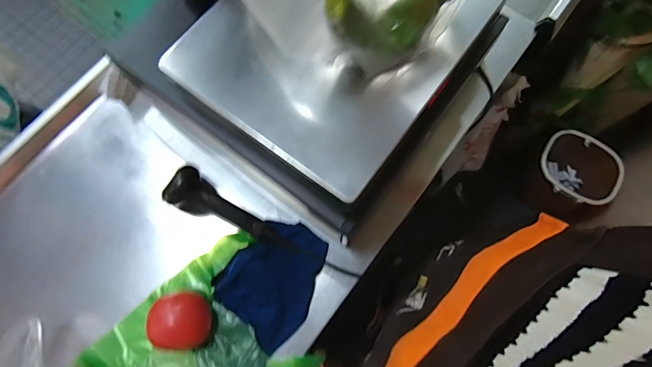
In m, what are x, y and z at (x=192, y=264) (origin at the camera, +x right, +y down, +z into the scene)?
(-0.186, 0.113, 0.530)

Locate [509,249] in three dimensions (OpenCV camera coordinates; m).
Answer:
(0.151, 0.054, 0.308)

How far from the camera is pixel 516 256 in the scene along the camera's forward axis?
295 millimetres

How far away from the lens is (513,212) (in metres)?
1.406

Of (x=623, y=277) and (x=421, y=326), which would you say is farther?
(x=421, y=326)

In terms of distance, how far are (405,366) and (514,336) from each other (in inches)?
3.82

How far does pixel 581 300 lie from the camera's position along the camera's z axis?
221 mm

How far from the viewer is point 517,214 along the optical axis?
55.11 inches

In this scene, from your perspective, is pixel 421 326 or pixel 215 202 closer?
pixel 421 326

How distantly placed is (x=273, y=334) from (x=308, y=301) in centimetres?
6.6

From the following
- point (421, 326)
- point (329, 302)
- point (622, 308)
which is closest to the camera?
point (622, 308)

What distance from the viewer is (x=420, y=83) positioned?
0.531 metres

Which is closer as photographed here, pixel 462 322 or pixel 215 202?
pixel 462 322

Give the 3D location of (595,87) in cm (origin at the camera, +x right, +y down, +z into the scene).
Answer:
(78.3, -27.8, 108.9)

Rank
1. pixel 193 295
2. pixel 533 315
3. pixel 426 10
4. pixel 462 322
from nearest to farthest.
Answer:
pixel 533 315 < pixel 462 322 < pixel 426 10 < pixel 193 295

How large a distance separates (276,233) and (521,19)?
572mm

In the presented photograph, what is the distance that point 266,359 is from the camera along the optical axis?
506 millimetres

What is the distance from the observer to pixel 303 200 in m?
0.488

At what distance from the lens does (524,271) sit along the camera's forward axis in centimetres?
27.2

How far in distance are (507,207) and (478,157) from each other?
0.367 meters

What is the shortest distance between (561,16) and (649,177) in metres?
0.888

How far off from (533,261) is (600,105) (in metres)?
1.135

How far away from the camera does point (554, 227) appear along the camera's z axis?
0.989 feet
